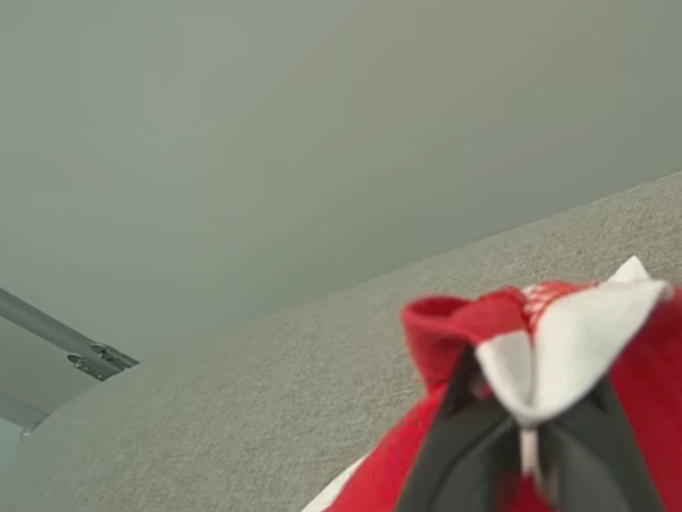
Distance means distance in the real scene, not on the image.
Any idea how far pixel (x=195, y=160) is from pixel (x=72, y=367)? 47.8 cm.
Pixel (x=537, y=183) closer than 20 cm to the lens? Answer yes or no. No.
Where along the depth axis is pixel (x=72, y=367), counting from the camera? 98.6 cm.
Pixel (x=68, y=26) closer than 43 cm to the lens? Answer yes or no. No.
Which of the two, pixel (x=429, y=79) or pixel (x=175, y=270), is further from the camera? Pixel (x=175, y=270).
